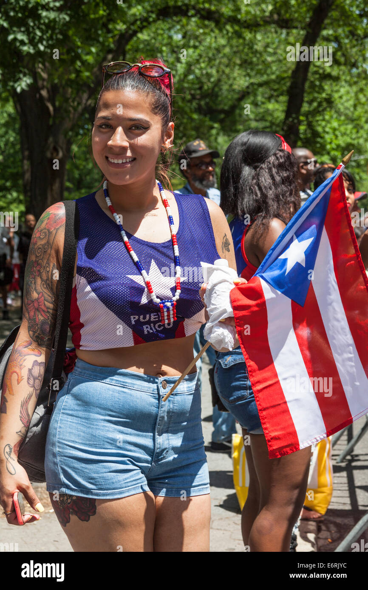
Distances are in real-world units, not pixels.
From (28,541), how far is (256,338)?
2.31m

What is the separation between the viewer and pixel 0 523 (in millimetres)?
4062

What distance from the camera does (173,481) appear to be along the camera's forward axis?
2041mm

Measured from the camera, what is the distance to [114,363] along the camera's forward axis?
2.00m

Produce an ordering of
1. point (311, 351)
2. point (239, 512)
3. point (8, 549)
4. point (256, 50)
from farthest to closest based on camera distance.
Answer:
point (256, 50) → point (239, 512) → point (8, 549) → point (311, 351)

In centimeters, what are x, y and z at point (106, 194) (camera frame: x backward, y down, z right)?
(-219, -34, -26)

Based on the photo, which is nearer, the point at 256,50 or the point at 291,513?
the point at 291,513

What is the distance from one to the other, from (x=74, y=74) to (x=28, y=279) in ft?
34.1

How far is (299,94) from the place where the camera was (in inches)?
502

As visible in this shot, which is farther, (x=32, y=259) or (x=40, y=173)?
(x=40, y=173)

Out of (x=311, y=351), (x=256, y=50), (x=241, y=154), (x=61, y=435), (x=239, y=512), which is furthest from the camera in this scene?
(x=256, y=50)

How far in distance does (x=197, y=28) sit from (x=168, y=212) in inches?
648

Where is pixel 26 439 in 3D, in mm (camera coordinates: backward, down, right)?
(-2057, 455, -494)

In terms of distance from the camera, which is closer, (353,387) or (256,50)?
(353,387)

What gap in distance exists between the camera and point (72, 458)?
76.0 inches

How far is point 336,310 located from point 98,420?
1.10 m

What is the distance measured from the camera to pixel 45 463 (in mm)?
2008

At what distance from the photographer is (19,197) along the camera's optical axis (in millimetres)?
28891

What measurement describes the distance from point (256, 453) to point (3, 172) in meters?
25.4

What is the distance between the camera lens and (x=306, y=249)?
2.51m

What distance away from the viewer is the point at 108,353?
2000 millimetres

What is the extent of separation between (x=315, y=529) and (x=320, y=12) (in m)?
11.1

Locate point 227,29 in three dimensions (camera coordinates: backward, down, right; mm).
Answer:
(-15938, -6459, 1048)
